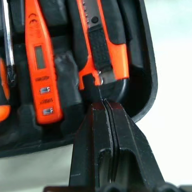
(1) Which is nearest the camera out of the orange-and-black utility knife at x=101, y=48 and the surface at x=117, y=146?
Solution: the surface at x=117, y=146
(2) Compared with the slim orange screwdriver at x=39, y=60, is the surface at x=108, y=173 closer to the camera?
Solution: yes
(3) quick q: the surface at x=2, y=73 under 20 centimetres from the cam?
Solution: yes
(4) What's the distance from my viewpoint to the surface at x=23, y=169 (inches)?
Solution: Looks like 4.3 inches.
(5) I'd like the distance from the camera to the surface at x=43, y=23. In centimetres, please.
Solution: Estimated at 11.1 centimetres.
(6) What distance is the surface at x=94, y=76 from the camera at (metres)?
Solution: 0.109 metres from the camera.
